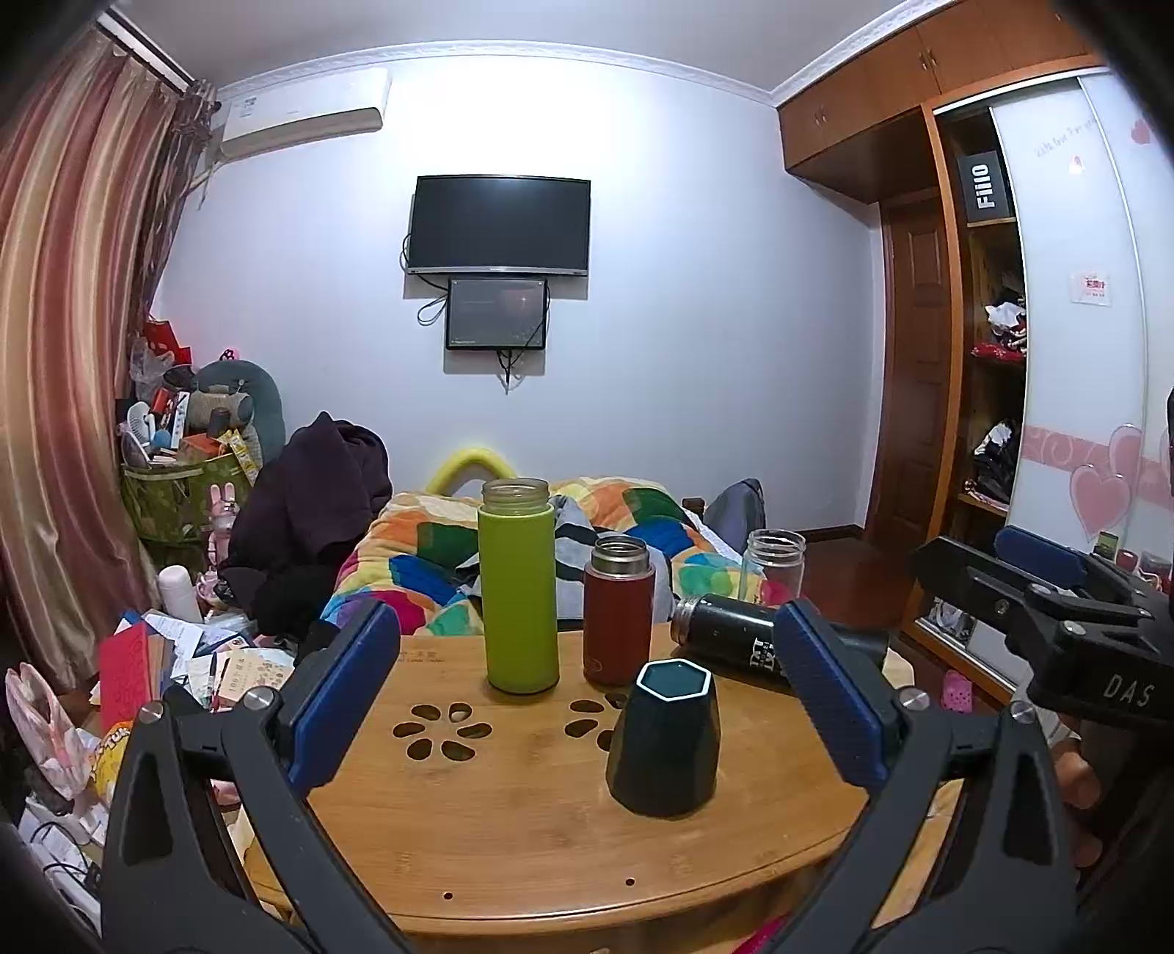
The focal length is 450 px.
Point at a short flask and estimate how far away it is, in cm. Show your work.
Position in the image: (618, 610)
Endpoints: (584, 610), (652, 612)
Apparent size = √((652 - 584)² + (612 - 610)²) = 68 px
Actual size ≈ 5.8 cm
Depth = focal length × actual size / apparent size = 450 × 5.8 / 68 = 38.4 cm
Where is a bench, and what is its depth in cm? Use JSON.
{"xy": [513, 821], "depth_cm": 21.5}
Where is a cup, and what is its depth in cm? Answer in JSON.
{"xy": [662, 738], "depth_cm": 21.9}
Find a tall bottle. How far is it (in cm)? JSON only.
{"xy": [517, 585], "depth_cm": 34.2}
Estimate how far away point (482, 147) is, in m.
1.543
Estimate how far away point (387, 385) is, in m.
1.718
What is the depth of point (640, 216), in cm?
176.5
